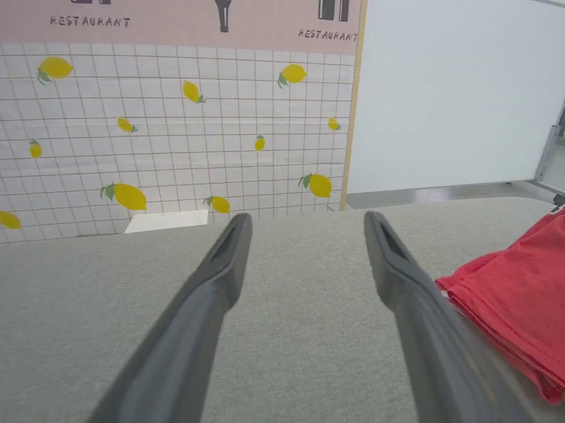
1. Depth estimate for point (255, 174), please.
92.5 centimeters
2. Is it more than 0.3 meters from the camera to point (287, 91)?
yes
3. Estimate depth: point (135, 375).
5.5 centimeters
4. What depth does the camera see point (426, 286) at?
7.4 centimeters
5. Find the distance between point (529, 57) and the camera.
106.9 centimeters
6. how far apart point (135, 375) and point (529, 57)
160.5 centimeters
